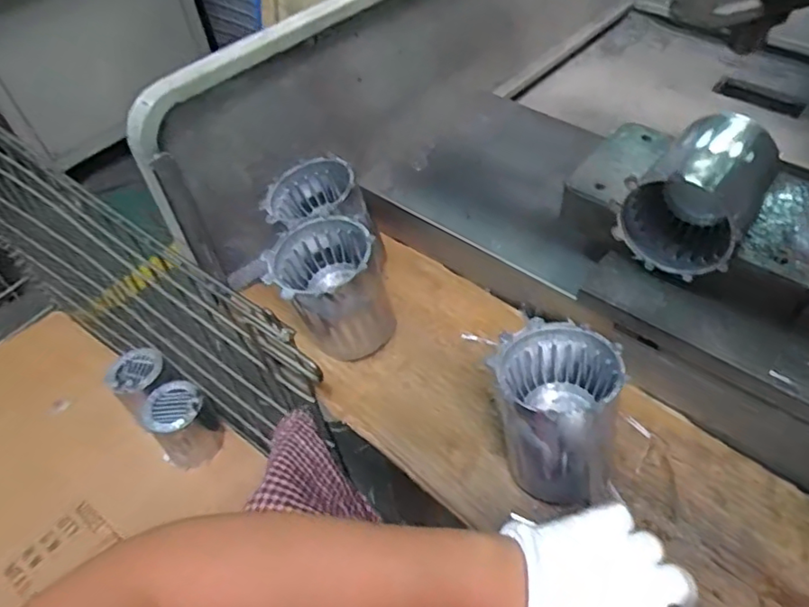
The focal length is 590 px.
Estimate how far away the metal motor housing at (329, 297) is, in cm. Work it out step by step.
Opposite edges: (294, 228), (388, 342)
Actual size: about 14.5 cm
Apparent size = sqrt((388 - 294)^2 + (342 - 228)^2) = 148 px
Distance from the camera = focal length * actual size / apparent size = 590 * 14.5 / 148 = 57.8 cm
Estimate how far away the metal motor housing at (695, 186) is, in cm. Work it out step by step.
Opposite edges: (744, 115), (653, 270)
Actual size: about 15.1 cm
Apparent size = sqrt((744 - 653)^2 + (270 - 115)^2) = 180 px
Distance from the camera = focal length * actual size / apparent size = 590 * 15.1 / 180 = 49.5 cm
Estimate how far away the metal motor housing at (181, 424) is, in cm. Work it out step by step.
Opposite edges: (155, 388), (211, 459)
Actual size: about 14.3 cm
Apparent size = sqrt((211 - 155)^2 + (459 - 388)^2) = 90 px
Distance from the camera = focal length * actual size / apparent size = 590 * 14.3 / 90 = 93.7 cm
